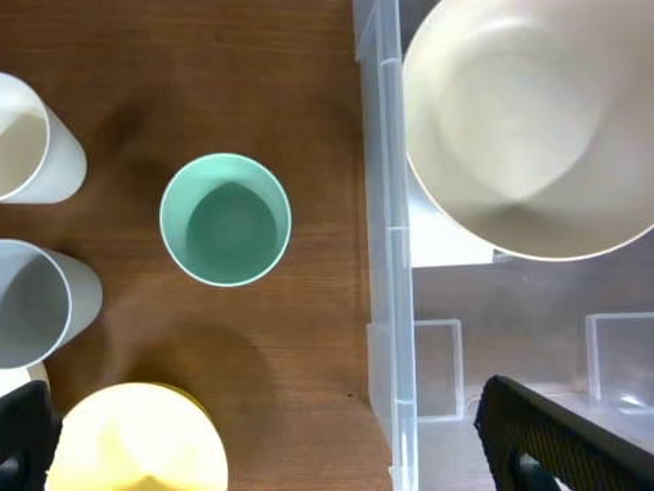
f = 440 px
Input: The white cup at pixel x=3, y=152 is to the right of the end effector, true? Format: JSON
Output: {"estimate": false}
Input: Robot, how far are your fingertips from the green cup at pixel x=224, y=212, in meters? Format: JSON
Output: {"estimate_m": 0.251}
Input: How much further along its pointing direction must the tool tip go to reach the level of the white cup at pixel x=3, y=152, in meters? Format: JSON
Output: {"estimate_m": 0.246}
